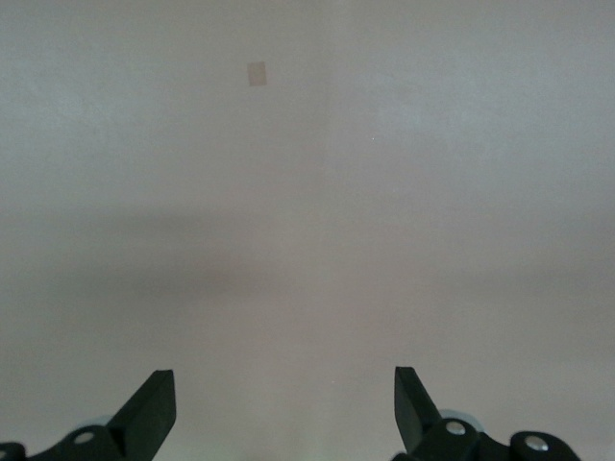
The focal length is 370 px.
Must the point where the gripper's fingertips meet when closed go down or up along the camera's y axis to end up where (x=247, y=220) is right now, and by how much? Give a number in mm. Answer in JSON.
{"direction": "up", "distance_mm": 83}

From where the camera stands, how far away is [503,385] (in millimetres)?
607

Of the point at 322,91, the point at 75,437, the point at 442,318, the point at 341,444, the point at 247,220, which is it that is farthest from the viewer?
the point at 341,444

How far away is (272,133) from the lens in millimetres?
507

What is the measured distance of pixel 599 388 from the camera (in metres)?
0.61

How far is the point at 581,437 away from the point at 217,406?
620 mm

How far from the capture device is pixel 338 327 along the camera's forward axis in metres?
0.58

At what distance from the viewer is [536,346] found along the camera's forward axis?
591 mm

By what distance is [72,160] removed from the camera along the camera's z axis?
0.51 m

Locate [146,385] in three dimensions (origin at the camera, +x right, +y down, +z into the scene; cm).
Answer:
(-6.0, 5.5, 13.4)

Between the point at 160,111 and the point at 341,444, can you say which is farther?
the point at 341,444

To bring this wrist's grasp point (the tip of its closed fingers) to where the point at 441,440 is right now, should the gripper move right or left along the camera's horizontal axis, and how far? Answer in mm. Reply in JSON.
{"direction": "right", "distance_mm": 46}

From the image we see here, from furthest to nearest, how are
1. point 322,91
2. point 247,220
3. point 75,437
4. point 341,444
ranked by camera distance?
point 341,444 → point 247,220 → point 322,91 → point 75,437

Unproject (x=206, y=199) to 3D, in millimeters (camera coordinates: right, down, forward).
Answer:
(-147, -50, 526)

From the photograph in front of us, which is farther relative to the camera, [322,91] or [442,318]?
[442,318]

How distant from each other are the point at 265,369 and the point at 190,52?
0.47m

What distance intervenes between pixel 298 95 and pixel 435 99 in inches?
7.32

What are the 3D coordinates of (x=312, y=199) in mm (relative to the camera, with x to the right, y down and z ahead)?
(3, -50, 529)

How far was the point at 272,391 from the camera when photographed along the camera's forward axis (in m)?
0.60

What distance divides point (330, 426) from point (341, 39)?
0.59 meters

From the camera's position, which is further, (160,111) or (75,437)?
(160,111)

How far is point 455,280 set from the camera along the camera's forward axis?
0.56 m

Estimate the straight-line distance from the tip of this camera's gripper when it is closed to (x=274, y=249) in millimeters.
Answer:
385

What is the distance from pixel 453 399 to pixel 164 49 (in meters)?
0.68

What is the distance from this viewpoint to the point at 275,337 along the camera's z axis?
57.7cm

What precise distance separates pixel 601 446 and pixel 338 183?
0.64 meters

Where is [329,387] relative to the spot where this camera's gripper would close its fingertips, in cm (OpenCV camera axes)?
(4.0, 18.5, 43.6)
